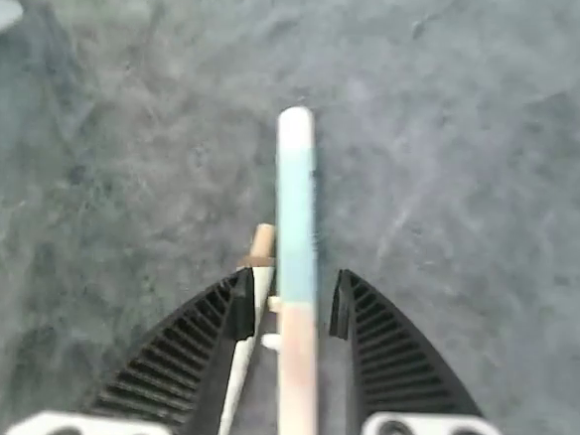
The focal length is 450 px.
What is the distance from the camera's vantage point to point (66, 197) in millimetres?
155

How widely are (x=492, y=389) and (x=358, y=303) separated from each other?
0.233ft

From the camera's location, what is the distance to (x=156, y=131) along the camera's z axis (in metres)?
0.157

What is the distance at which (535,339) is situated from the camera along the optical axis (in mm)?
153

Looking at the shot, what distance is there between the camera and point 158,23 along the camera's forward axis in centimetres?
16.0

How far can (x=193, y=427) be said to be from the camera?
82mm

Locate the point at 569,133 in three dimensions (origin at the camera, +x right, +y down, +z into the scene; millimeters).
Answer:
(100, -30, 159)

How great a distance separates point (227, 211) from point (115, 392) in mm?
78

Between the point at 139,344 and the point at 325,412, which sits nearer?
the point at 139,344

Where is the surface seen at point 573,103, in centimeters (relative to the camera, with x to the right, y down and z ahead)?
(10.2, -4.1, 16.0)

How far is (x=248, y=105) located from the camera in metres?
0.158

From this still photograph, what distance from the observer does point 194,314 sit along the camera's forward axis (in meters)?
0.111

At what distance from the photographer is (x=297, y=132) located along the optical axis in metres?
0.150

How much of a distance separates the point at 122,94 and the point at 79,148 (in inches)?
0.94

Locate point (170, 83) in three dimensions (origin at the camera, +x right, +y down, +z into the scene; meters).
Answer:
(-0.042, -0.047, 0.158)

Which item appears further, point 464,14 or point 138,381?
point 464,14

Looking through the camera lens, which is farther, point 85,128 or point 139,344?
point 85,128

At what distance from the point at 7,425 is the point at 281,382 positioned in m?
0.093

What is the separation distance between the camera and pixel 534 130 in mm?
159

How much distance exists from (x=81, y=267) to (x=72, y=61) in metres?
0.073

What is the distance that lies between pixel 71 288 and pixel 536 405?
0.162m
